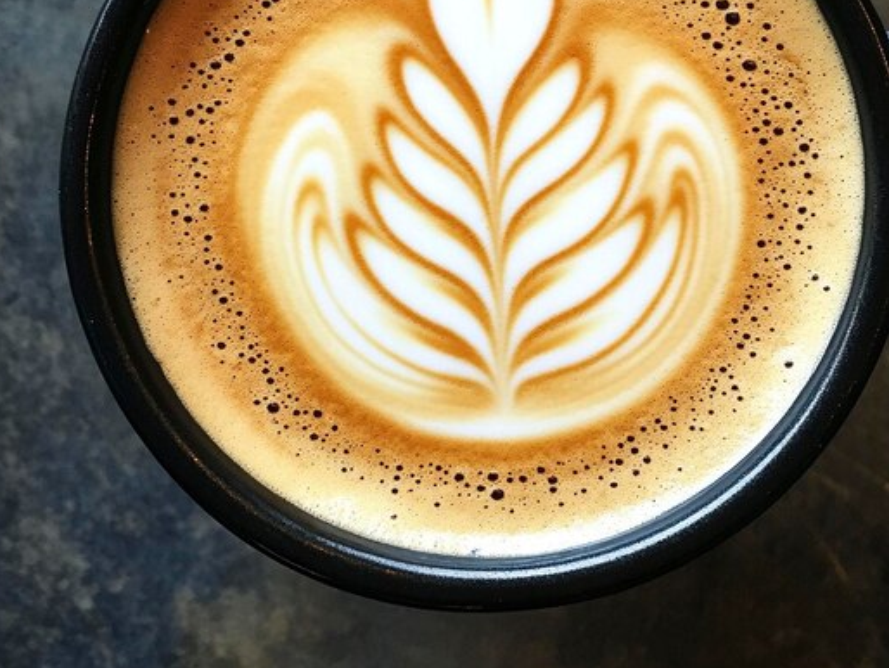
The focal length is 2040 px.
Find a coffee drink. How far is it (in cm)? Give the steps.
Position in the image: (486, 186)
Opposite edges: (113, 206), (860, 165)
Size in the image = √((860 − 113)² + (206 − 165)²) = 748 px
Physical size ≈ 8.2 cm
Depth = focal length × physical size ÷ size in the image = 2040 × 8.2 ÷ 748 = 22.4 cm
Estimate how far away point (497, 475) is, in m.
0.23
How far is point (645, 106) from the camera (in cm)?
22.3
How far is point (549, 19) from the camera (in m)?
0.22
